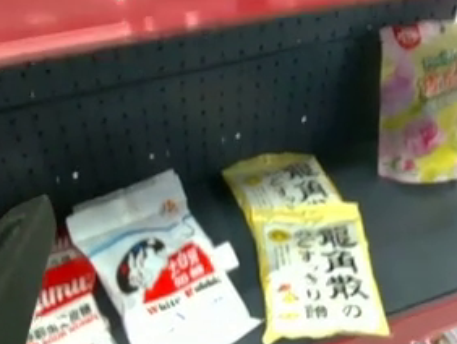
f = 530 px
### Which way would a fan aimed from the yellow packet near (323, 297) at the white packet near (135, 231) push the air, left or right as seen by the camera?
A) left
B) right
A) left

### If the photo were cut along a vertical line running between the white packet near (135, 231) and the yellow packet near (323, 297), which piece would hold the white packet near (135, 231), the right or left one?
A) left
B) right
A) left

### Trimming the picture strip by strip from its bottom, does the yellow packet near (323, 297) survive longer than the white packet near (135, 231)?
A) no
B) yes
A) no

